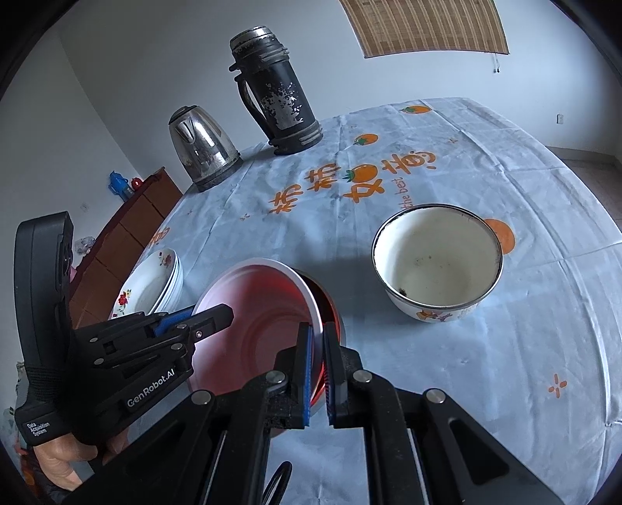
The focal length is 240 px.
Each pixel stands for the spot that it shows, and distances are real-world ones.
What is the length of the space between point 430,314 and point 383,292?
66 mm

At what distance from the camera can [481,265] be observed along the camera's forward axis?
0.16 m

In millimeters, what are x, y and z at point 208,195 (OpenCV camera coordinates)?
(-271, -188, 558)

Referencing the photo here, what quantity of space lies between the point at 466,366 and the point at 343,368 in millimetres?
125

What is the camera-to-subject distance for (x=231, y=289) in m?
0.17

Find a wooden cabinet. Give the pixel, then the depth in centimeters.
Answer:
(128, 229), 163.1 centimeters

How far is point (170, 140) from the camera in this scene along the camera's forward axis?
1756mm

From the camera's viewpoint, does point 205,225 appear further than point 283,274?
Yes

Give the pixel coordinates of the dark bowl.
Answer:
(331, 311)

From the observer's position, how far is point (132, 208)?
1.67 m

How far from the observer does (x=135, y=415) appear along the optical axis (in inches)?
2.72

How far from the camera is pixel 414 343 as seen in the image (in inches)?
6.80

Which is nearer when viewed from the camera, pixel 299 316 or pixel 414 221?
pixel 299 316

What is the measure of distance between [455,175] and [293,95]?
1.229 feet

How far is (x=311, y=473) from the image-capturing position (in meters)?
0.13

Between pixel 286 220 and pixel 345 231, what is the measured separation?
0.325ft

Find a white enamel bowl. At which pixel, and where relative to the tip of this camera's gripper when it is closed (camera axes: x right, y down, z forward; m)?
(437, 260), offset (0.120, -0.043, 0.082)

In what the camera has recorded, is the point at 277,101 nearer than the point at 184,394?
No

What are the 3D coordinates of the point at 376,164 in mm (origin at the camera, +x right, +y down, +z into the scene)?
(102, -168, 356)

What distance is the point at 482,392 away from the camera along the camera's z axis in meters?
0.12
